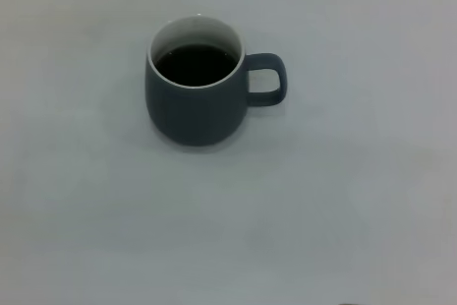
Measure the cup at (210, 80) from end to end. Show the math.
True size ≈ 11.1 cm
Edge pixels: (172, 22), (239, 124)
Size in pixels = √((239 − 172)² + (124 − 22)²) = 122 px
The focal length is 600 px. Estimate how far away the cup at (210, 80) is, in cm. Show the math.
Distance from the camera = focal length × true size / size in pixels = 600 × 11.1 / 122 = 54.6 cm
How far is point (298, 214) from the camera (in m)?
0.533
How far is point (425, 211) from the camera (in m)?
0.534
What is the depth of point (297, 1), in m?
0.659
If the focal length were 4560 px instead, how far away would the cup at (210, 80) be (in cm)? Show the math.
Distance from the camera = focal length × true size / size in pixels = 4560 × 11.1 / 122 = 414.9 cm
